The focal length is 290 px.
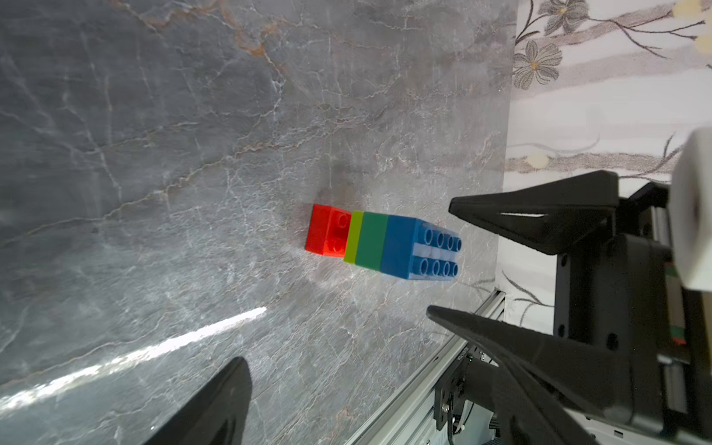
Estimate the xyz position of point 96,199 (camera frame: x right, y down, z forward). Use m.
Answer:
(-0.104, -0.009, 0.122)

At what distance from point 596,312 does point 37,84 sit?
0.249 metres

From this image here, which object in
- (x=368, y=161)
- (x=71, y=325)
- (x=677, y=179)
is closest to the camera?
(x=677, y=179)

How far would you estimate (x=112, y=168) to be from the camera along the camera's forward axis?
12.4cm

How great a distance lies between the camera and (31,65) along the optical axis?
10.4 cm

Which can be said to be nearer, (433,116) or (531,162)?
(433,116)

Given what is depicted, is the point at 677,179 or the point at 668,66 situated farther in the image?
the point at 668,66

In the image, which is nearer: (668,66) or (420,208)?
(420,208)

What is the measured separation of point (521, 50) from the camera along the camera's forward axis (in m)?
0.681

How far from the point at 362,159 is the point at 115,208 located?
0.555 ft

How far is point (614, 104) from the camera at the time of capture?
586 mm

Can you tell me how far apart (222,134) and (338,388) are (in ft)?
0.700

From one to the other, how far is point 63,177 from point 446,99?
0.368 m

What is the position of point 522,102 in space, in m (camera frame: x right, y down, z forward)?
(0.409, -0.276, 0.688)

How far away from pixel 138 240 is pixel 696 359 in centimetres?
23.2

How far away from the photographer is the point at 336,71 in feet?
0.703

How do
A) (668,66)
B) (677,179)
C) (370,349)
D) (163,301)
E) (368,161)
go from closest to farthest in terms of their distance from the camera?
(677,179) → (163,301) → (368,161) → (370,349) → (668,66)

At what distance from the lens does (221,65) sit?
5.97 inches

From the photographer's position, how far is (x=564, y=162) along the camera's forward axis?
2.129 feet

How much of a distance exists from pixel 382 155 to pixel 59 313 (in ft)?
0.739

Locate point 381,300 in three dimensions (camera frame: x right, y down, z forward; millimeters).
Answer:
(27, 74, 300)

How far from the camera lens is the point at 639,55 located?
556 mm

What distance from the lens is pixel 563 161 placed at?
652 millimetres
